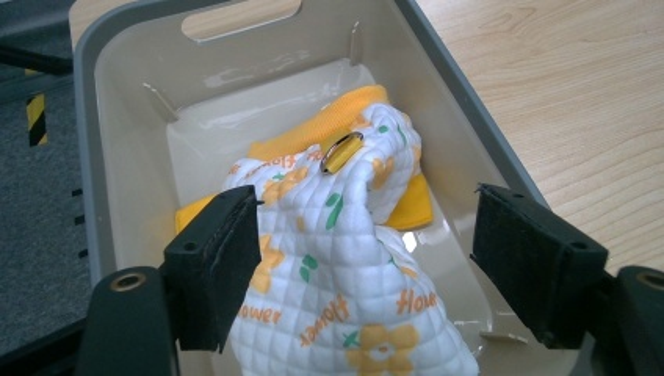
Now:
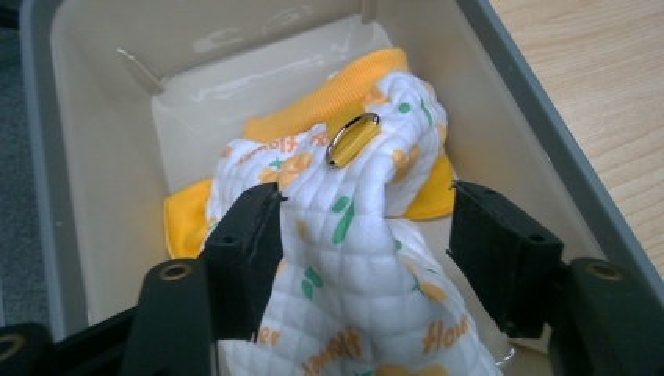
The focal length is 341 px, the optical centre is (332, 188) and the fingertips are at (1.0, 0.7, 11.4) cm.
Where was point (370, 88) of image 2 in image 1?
[356, 116]
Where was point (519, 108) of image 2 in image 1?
[474, 132]
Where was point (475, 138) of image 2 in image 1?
[444, 159]
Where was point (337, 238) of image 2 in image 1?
[330, 225]
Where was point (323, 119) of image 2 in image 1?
[317, 141]
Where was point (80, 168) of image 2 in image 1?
[115, 178]
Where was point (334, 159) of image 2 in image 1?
[327, 166]
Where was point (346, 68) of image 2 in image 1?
[337, 100]
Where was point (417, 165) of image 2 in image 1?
[394, 176]
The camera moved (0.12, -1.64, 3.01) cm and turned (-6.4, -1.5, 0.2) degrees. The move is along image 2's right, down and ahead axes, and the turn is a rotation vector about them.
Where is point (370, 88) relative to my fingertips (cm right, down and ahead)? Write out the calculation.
Same point in image 1: (356, 116)
Lens distortion: small
With the camera's turn undone = (356, 116) rotated by (6.4, 1.5, -0.2) degrees = (366, 75)
Parallax in y = 75 - 88 = -13 px
Pixels from centre = 75 - 188 = -113 px
Depth = (focal length × move down - pixels from centre × move ahead) / parallax = (341 × (-1.64) - (-113) × 3.01) / (-13) = (-559.24 - (-340.13)) / (-13) = -219.11 / (-13) = 16.9 cm
Right of the camera = (x - centre x) × depth / focal length = (370 - 332) × 16.9 / 341 = 1.9 cm
Down from the camera = (y - centre y) × depth / focal length = (88 - 188) × 16.9 / 341 = -5.0 cm
Offset = (right, down, depth) - fingertips = (1.9, -5.0, 16.9) - (1.0, 0.7, 11.4) = (0.9, -5.7, 5.5) cm
Between the fingers? no
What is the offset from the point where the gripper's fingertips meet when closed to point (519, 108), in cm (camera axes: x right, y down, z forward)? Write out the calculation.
Same point in image 1: (474, 132)
Lens distortion: small
With the camera's turn undone = (474, 132) rotated by (6.4, 1.5, -0.2) degrees = (488, 91)
Parallax in x = 488 - 519 = -31 px
Pixels from centre = 488 - 332 = 156 px
Depth = (focal length × move right - pixels from centre × move ahead) / parallax = (341 × 0.12 - 156 × 3.01) / (-31) = (40.92 - 469.56) / (-31) = -428.64 / (-31) = 13.8 cm
Right of the camera = (x - centre x) × depth / focal length = (519 - 332) × 13.8 / 341 = 7.6 cm
Down from the camera = (y - centre y) × depth / focal length = (108 - 188) × 13.8 / 341 = -3.2 cm
Offset = (right, down, depth) - fingertips = (7.6, -3.2, 13.8) - (1.0, 0.7, 11.4) = (6.6, -3.9, 2.4) cm
Between the fingers? no
